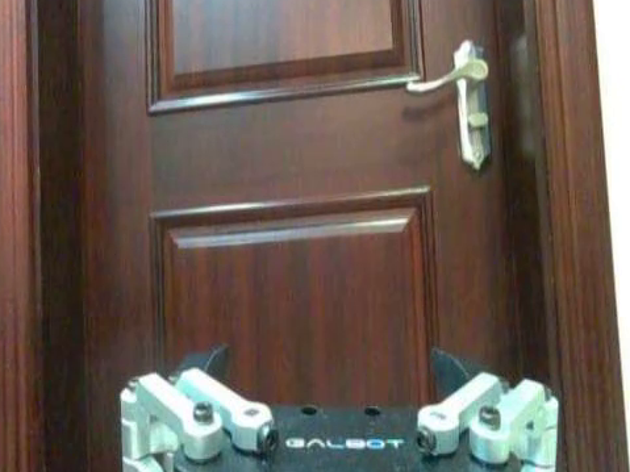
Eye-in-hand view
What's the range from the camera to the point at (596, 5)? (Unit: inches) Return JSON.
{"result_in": 21.7}
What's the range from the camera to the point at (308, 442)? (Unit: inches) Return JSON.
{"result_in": 5.3}
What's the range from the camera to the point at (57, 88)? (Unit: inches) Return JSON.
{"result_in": 25.1}
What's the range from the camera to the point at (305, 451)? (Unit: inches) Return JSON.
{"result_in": 5.2}
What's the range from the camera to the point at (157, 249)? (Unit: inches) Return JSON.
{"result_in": 27.0}
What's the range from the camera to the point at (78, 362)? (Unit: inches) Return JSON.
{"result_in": 26.1}
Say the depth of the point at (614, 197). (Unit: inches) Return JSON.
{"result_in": 21.4}
